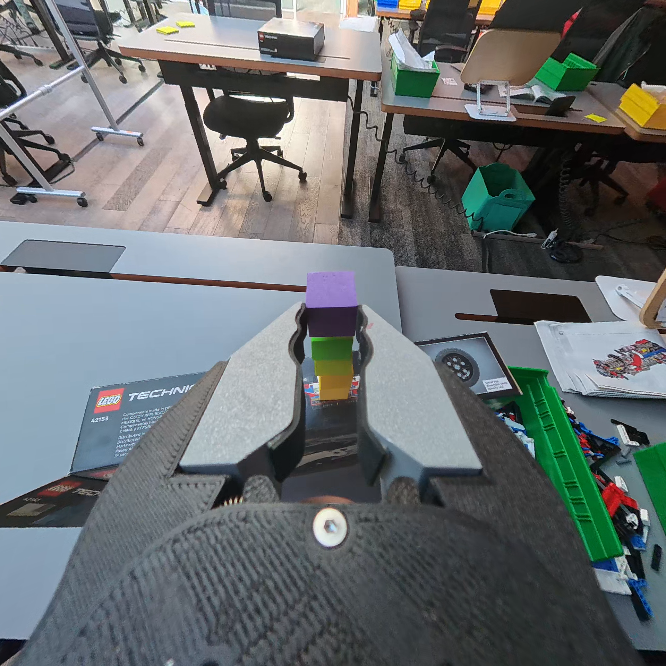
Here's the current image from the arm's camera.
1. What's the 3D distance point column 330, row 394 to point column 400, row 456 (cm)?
17.1 cm
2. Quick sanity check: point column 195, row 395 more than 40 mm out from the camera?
yes
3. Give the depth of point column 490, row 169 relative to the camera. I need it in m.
2.040 m
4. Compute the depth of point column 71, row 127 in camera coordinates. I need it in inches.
100.6 in
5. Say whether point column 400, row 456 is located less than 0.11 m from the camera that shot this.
yes
